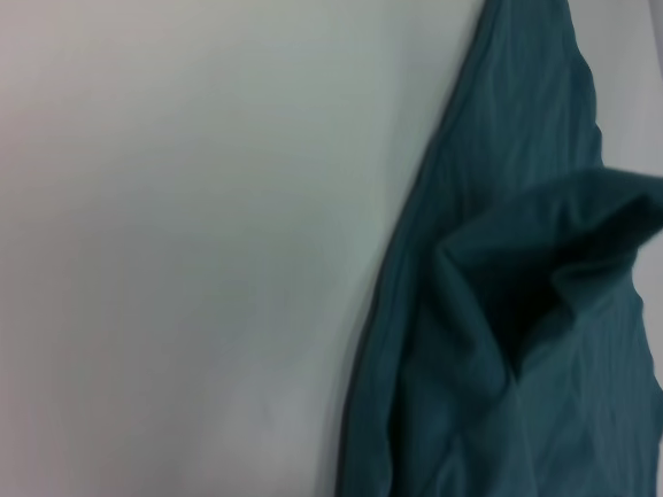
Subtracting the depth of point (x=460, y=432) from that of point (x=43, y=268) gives -11 cm.
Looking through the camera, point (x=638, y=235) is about 24 cm away.
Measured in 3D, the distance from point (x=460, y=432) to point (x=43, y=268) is 15 cm.
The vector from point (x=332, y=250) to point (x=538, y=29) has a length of 26 cm.
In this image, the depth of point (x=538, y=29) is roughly 40 cm.
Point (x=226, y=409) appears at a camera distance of 16 cm.
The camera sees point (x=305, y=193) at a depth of 19 cm.
